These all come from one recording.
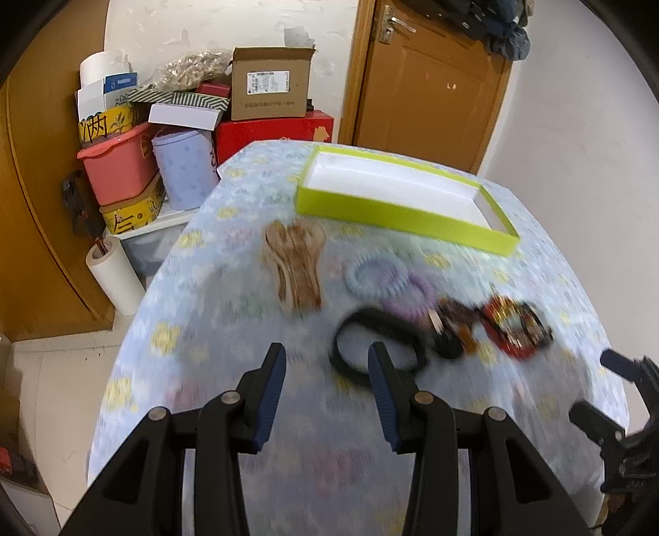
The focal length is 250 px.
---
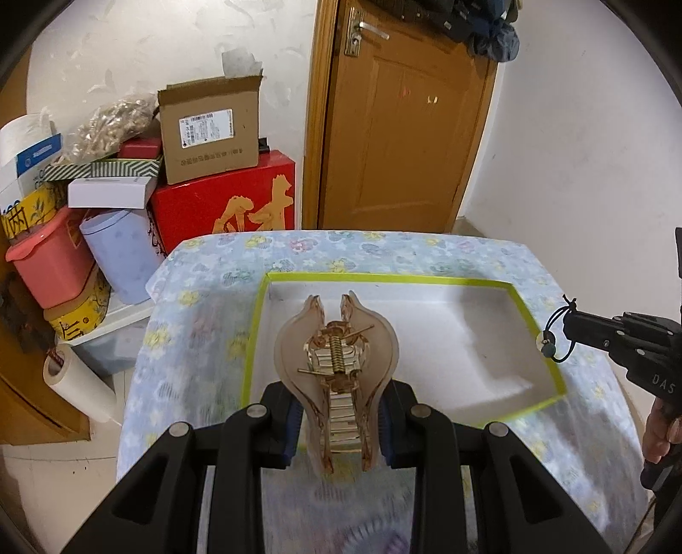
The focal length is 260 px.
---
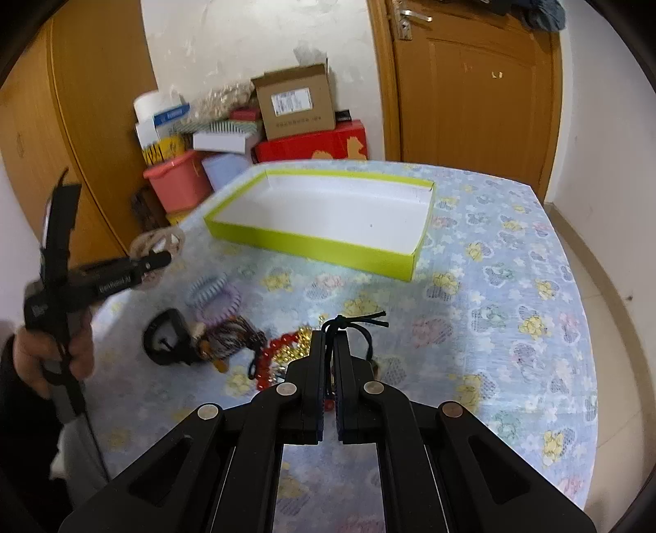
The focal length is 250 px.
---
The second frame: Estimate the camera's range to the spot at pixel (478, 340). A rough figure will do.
roughly 0.24 m
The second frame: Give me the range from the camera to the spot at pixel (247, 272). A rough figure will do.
roughly 0.28 m
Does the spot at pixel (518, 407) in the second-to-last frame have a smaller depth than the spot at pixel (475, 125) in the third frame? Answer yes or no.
yes
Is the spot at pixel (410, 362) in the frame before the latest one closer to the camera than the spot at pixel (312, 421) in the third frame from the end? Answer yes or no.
no
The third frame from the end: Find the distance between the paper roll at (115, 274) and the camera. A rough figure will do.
roughly 0.57 m
